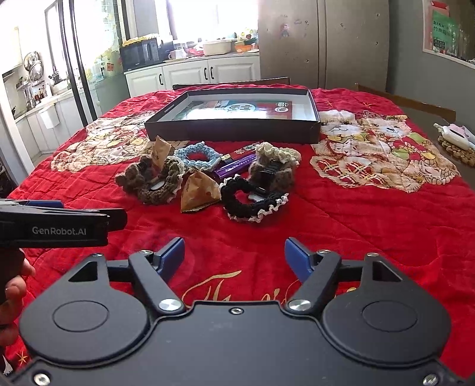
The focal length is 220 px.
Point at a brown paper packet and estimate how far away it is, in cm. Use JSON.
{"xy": [199, 192], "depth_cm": 23.9}
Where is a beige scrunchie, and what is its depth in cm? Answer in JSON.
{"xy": [283, 154], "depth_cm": 25.6}
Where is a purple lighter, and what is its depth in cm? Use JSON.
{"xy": [237, 167], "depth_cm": 29.3}
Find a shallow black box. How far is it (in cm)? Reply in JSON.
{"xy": [232, 131], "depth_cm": 36.1}
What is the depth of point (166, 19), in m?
1.78
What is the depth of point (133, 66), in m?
1.79
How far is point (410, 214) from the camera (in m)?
0.20
